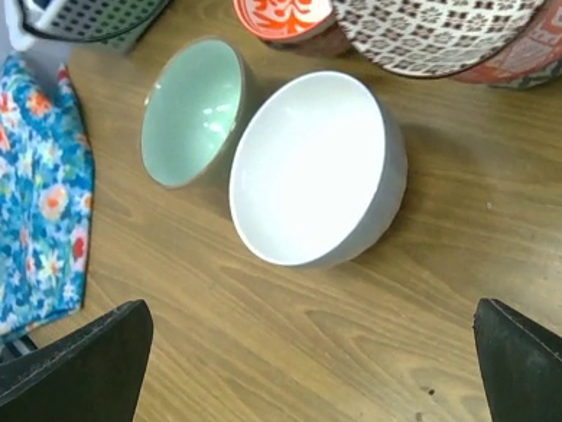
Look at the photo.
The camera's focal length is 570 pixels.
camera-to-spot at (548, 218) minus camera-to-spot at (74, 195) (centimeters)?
-33.1 cm
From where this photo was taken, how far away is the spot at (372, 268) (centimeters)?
36.0 cm
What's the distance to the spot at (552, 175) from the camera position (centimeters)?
29.6 cm
